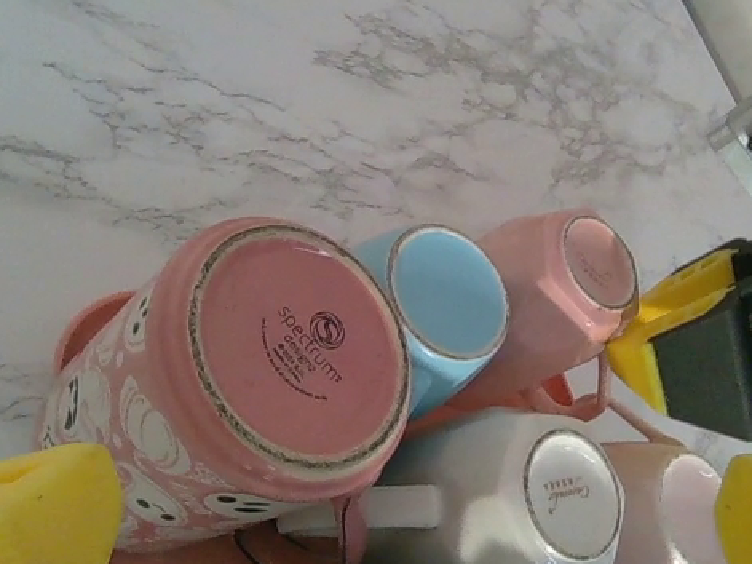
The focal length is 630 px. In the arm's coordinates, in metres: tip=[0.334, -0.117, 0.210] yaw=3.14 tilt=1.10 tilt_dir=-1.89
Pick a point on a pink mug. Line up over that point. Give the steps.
Pink mug: at (565, 267)
Going straight down, the gripper lands at: (170, 558)
Offset right in the picture ≈ 0.123 m
Offset up in the picture ≈ 0.116 m
Picture right, in the arm's axes = (cos(yaw), sin(yaw)) = (cos(3.14), sin(3.14)) = (-1.000, 0.002)
Picture up, in the arm's axes = (-sin(yaw), cos(yaw)) = (-0.002, -1.000)
Move = offset right * picture right + offset up * picture up = 0.123 * (-1.000, 0.002) + 0.116 * (-0.002, -1.000) = (-0.123, -0.116) m
Target = tip + move = (0.334, -0.117) + (-0.123, -0.116) = (0.211, -0.233) m
Length of the move = sqrt((-0.123)^2 + (-0.116)^2) = 0.169 m
Already lined up (within 0.02 m)? 0.169 >= 0.02, so no
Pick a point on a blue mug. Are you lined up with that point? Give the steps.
Blue mug: at (441, 283)
Going straight down, the gripper lands at: (170, 558)
Offset right in the picture ≈ 0.066 m
Offset up in the picture ≈ 0.095 m
Picture right, in the arm's axes = (cos(yaw), sin(yaw)) = (cos(3.14), sin(3.14)) = (-1.000, 0.002)
Picture up, in the arm's axes = (-sin(yaw), cos(yaw)) = (-0.002, -1.000)
Move = offset right * picture right + offset up * picture up = 0.066 * (-1.000, 0.002) + 0.095 * (-0.002, -1.000) = (-0.066, -0.095) m
Target = tip + move = (0.334, -0.117) + (-0.066, -0.095) = (0.268, -0.212) m
Length of the move = sqrt((-0.066)^2 + (-0.095)^2) = 0.116 m
Lined up (within 0.02 m)? 0.116 >= 0.02, so no
